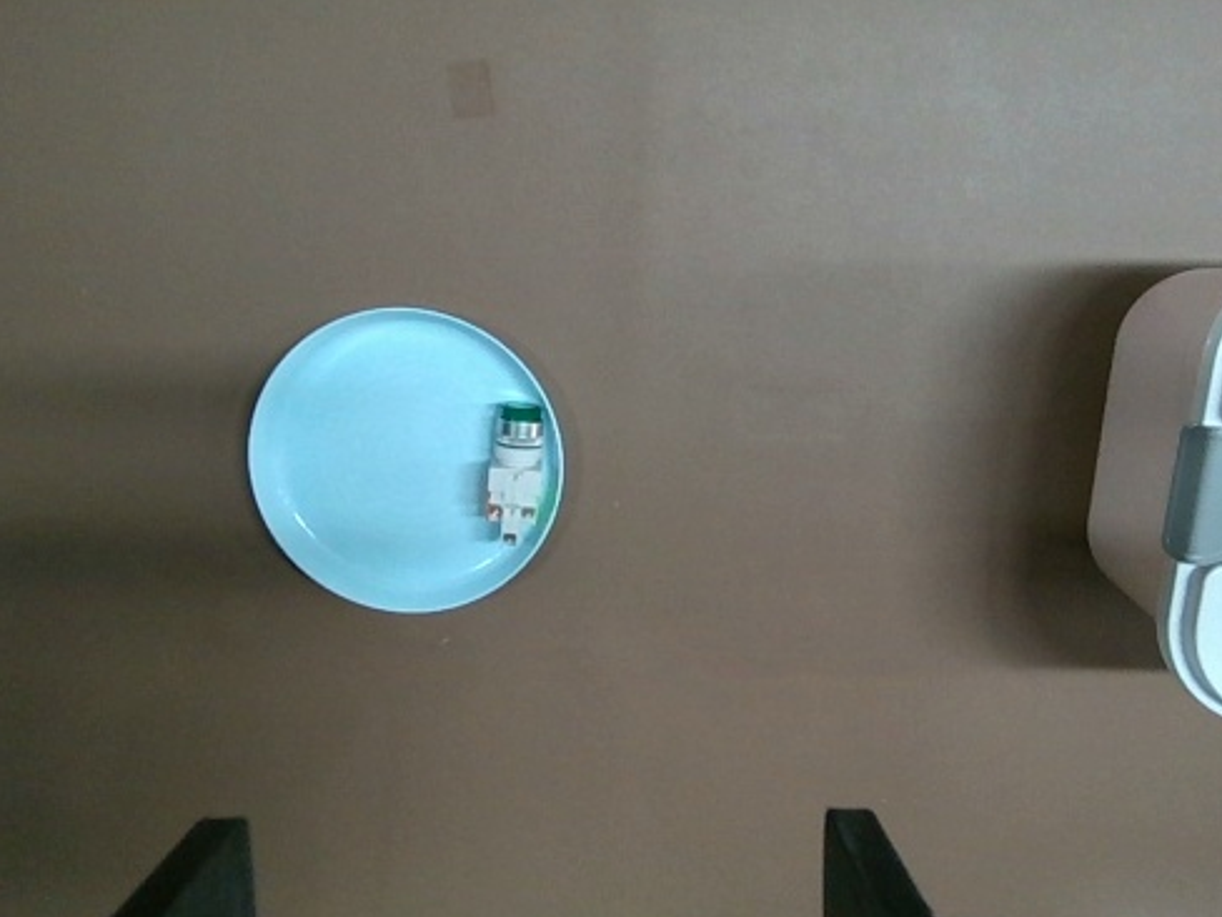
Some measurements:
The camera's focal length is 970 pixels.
the light blue plate_width (cm): 18.5
estimated depth of the light blue plate (cm): 57.6
